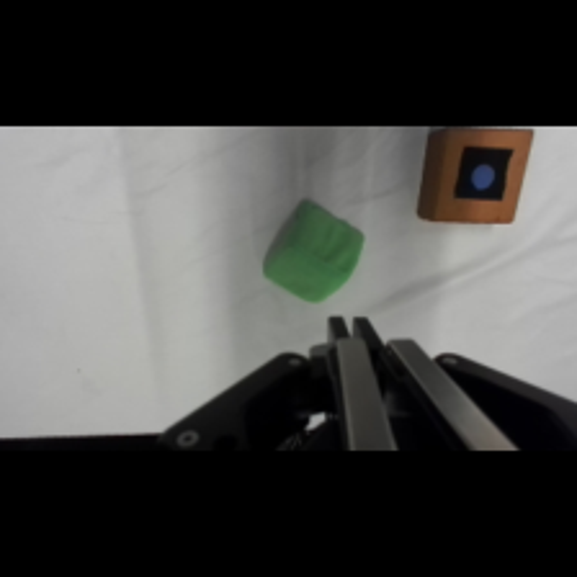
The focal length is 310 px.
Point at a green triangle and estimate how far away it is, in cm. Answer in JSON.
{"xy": [315, 251], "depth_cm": 33.6}
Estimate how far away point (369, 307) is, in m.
0.39
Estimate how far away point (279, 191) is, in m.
0.35
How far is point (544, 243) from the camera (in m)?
0.38
